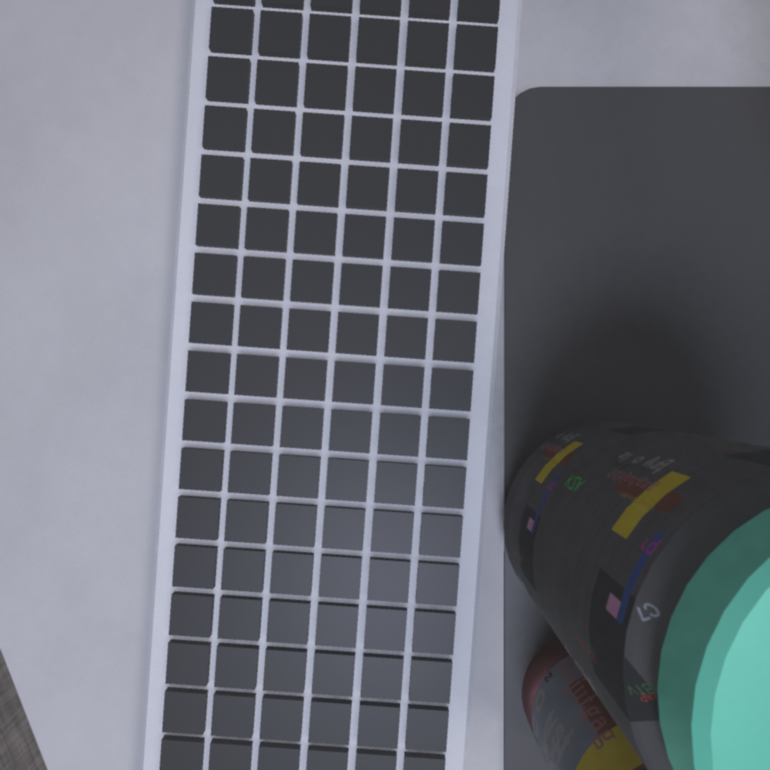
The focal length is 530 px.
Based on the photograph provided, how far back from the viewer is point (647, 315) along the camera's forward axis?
21.9 cm

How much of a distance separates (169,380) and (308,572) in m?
0.093

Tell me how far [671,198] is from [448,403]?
0.127m

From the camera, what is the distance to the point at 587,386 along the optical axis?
0.719ft

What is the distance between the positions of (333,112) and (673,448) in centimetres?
17.1

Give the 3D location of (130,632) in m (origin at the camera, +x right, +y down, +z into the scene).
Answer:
(-0.107, 0.104, 0.222)

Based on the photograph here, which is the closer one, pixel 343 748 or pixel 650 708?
pixel 650 708

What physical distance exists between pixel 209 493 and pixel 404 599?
87mm

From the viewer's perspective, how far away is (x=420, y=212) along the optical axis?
0.206 meters

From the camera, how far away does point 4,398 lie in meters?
0.222

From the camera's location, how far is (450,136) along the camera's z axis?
0.669 ft

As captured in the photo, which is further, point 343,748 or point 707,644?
point 343,748

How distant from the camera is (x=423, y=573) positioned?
205 mm

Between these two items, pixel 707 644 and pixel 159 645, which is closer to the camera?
pixel 707 644

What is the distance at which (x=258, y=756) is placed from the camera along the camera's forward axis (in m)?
0.206

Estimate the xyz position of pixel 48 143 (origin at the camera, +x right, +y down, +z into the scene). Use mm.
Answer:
(-141, -101, 221)

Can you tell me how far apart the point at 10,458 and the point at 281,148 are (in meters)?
0.171

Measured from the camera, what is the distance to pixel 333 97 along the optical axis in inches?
8.03

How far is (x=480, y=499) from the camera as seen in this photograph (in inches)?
8.19

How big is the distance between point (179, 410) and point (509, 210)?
15.6 cm

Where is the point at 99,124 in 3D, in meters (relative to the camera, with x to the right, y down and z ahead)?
(-0.119, -0.109, 0.221)
